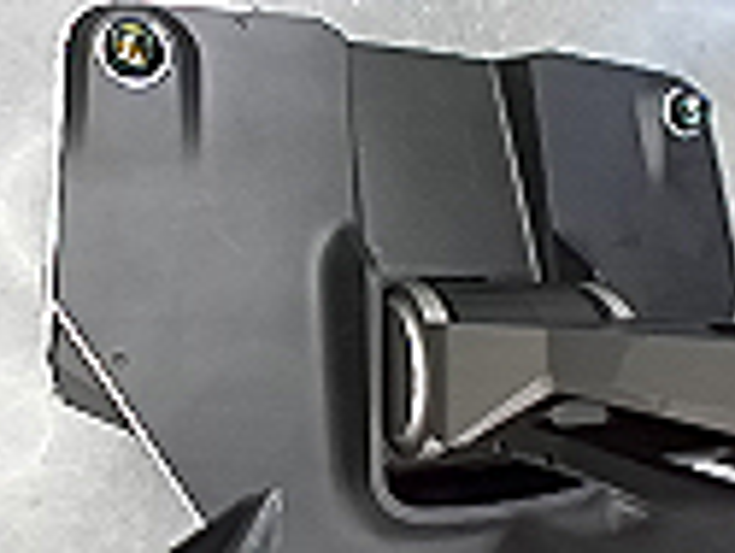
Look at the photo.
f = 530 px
the spot at pixel (126, 338) depth estimate (metres): 0.376
the spot at pixel (138, 61) depth estimate (metres): 0.393
the spot at pixel (726, 267) depth estimate (metres): 0.578
the spot at pixel (567, 202) depth estimate (metres): 0.519
the spot at pixel (185, 314) depth estimate (metres): 0.388
the spot at pixel (126, 44) depth estimate (metres): 0.389
estimated 3D distance, the spot at pixel (726, 267) to the spot at pixel (138, 61) (metres): 0.602
